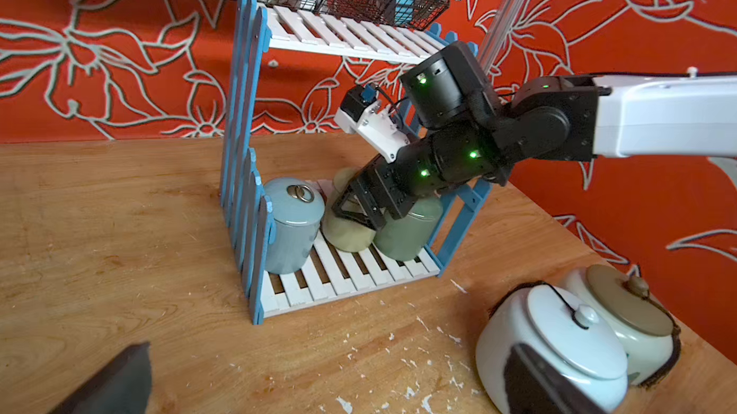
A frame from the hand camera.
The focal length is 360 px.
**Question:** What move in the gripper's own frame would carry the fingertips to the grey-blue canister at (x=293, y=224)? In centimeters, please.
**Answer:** 3.4 left, 15.6 down, 26.4 forward

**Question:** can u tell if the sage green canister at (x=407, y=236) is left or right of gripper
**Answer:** right

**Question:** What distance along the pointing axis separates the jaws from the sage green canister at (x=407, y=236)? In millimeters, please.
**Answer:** 333

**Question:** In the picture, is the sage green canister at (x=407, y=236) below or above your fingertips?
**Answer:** Above.

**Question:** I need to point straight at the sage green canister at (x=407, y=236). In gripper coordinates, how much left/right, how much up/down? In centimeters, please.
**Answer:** 11.6 right, 22.6 down

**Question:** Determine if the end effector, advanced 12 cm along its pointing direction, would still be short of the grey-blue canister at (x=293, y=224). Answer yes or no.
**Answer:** Yes.

